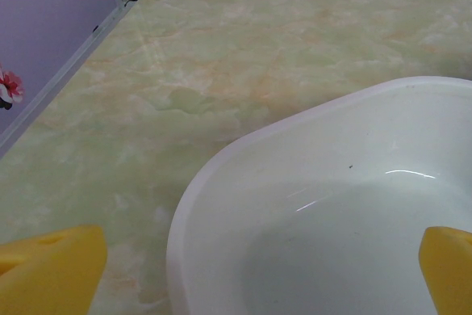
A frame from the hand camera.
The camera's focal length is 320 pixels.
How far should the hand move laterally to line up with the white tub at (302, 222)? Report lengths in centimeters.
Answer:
With respect to the gripper tips, the lateral displacement of the white tub at (302, 222) is 2.1 cm to the right.
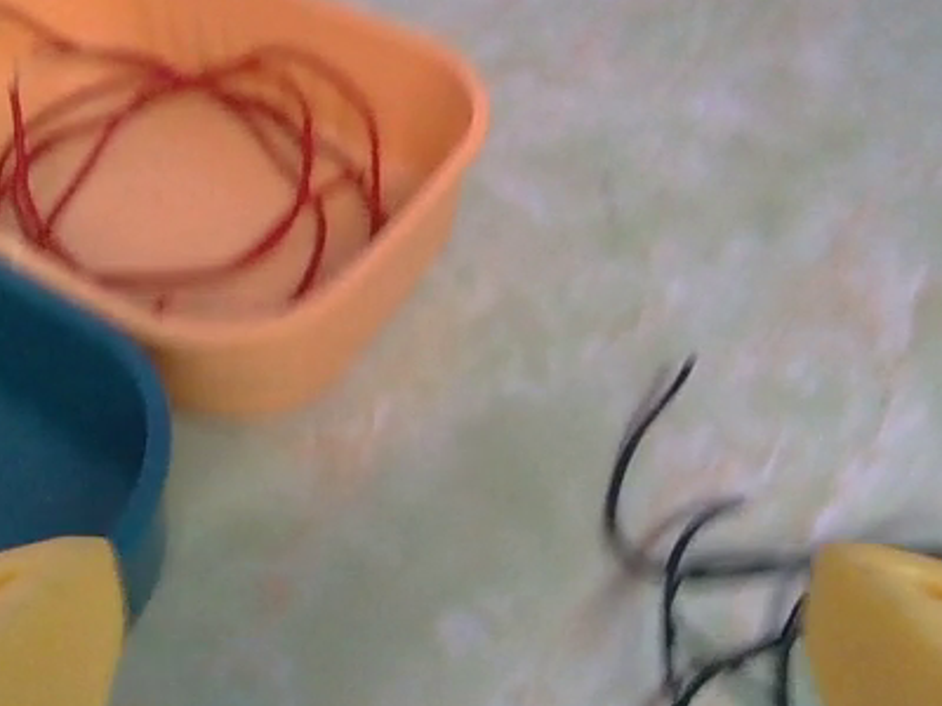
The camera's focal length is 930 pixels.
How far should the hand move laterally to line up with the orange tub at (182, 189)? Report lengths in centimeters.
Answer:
With respect to the gripper tips, the lateral displacement of the orange tub at (182, 189) is 11.7 cm to the left.
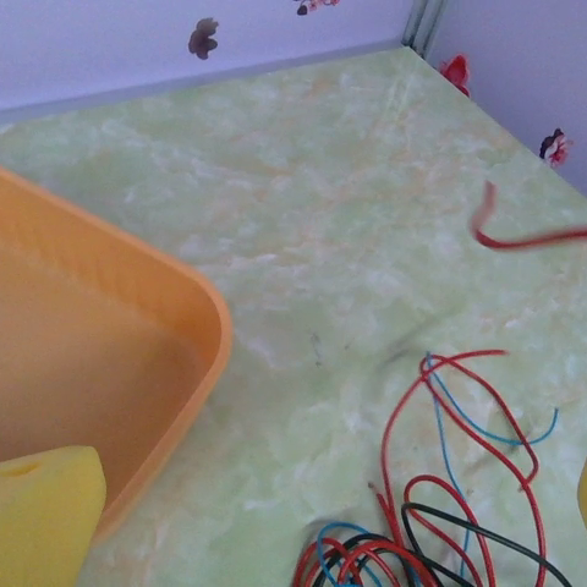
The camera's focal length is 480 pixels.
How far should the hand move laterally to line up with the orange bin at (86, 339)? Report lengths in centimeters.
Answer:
With respect to the gripper tips, the lateral displacement of the orange bin at (86, 339) is 16.0 cm to the left.
